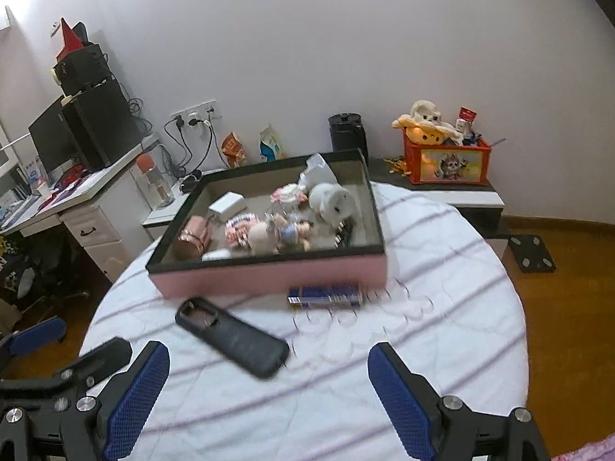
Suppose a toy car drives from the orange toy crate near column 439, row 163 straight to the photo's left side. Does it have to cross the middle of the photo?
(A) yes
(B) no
A
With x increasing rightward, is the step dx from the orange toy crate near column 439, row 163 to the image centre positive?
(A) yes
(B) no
B
